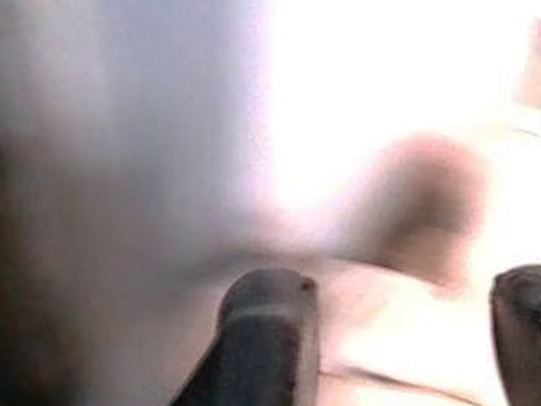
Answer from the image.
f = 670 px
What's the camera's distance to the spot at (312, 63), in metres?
Approximately 0.232 metres.

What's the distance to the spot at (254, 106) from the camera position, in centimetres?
Approximately 22.7 centimetres.

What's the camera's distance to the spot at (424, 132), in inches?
Approximately 12.9 inches.

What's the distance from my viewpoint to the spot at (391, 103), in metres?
Approximately 0.286 metres.

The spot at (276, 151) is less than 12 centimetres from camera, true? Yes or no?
No.

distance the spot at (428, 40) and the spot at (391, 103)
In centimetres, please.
Approximately 3.0 centimetres.

